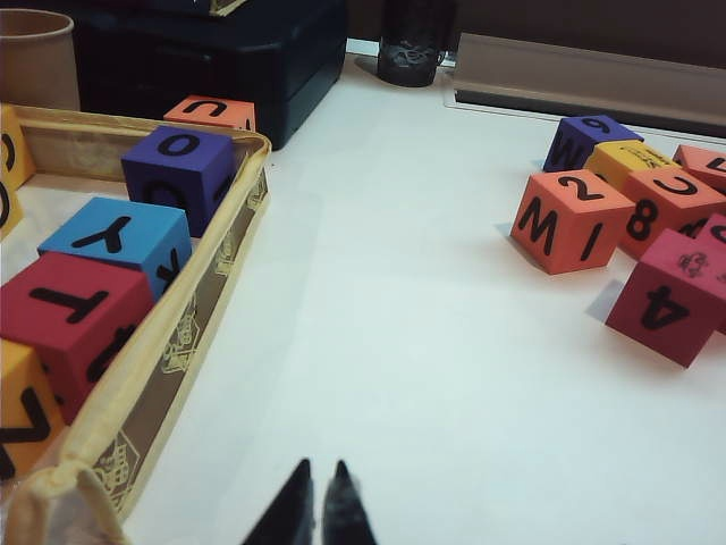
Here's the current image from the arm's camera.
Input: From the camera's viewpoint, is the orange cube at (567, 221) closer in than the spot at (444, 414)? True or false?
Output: false
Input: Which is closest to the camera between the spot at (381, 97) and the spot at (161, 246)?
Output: the spot at (161, 246)
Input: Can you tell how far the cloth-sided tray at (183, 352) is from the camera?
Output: 0.245 m
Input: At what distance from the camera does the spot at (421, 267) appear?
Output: 0.343 m
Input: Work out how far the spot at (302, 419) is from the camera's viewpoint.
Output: 0.241 m
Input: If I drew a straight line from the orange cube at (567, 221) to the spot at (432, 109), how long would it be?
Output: 0.293 m
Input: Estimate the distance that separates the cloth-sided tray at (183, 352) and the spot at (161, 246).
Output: 0.053 m
